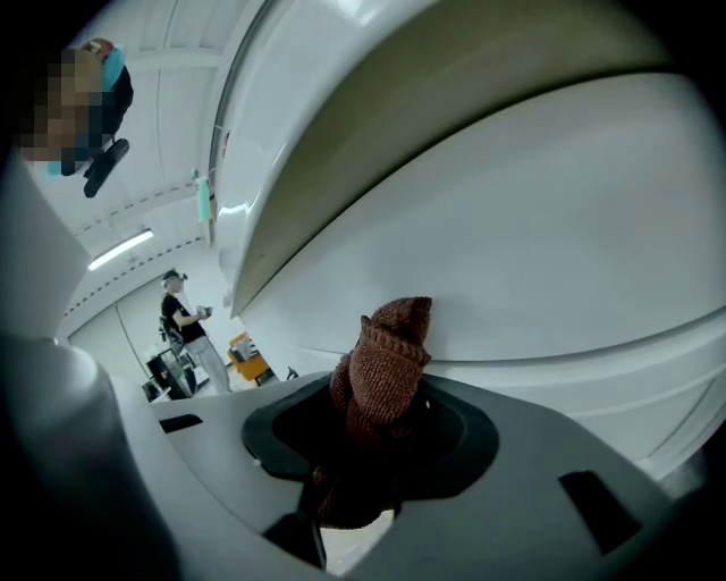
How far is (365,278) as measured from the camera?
8.3 centimetres

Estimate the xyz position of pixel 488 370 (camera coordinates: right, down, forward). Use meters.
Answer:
(0.055, 0.038, 0.065)

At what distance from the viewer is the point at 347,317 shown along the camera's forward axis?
0.353 feet

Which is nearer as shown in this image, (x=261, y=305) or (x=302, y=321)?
(x=302, y=321)

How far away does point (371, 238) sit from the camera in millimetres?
71

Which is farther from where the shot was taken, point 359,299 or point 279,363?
point 279,363

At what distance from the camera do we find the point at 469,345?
66mm

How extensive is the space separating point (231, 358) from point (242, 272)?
1.917m

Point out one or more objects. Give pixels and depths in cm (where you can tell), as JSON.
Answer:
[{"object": "white cabinet panel", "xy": [555, 262]}, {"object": "cloth", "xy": [383, 361], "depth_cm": 7.6}]

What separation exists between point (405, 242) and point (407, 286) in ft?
0.060

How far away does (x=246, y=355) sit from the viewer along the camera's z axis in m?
1.435

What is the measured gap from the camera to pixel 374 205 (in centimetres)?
6.3

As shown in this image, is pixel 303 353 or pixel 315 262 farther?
pixel 303 353

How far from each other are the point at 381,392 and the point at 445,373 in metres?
0.038

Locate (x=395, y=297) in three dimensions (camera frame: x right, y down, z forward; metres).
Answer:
(0.013, 0.005, 0.079)

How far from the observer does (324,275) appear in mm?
102

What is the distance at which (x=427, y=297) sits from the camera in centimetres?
6.9

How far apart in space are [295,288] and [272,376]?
2149 mm
